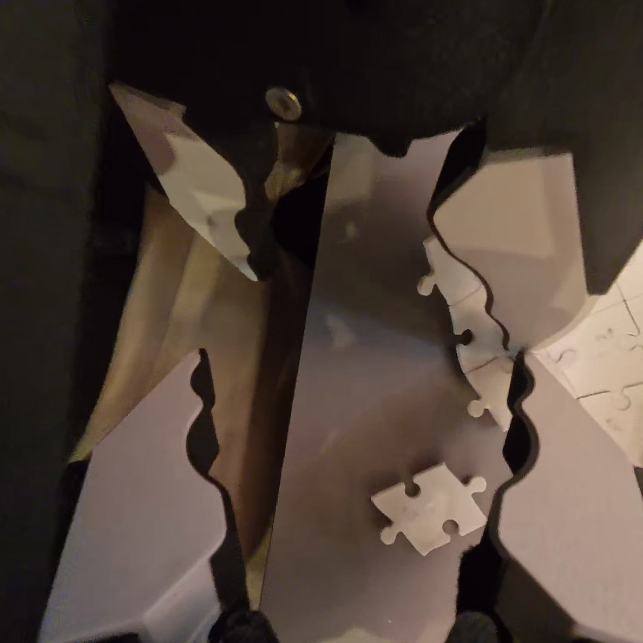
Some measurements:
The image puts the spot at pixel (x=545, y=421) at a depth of 9 centimetres.
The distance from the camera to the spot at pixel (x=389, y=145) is 8 centimetres.
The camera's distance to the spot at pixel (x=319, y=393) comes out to 15 centimetres.
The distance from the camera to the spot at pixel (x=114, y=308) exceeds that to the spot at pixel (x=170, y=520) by 9 centimetres.
